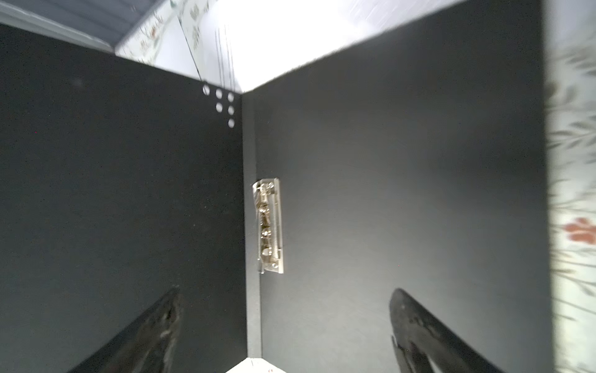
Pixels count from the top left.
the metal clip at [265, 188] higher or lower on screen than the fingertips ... higher
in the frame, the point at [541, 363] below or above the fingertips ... below
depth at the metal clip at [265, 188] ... 24cm
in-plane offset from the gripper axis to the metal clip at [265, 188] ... 2cm left, 3cm down
